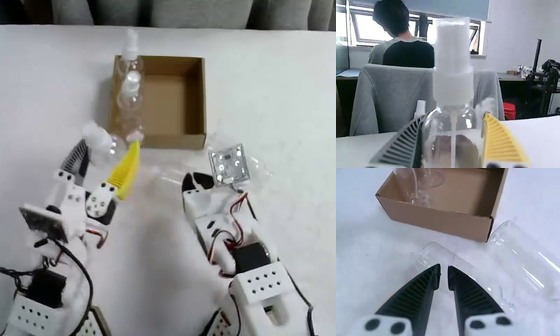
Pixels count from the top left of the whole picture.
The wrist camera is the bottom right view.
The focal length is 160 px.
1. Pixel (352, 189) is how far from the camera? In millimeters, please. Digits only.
303
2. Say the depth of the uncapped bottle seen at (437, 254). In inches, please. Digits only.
8.7
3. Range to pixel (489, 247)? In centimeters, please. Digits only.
22.3
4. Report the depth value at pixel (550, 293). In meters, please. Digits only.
0.187
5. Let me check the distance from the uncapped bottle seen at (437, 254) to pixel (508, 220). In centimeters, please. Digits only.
12.3
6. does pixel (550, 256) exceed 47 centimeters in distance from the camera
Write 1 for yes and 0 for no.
0
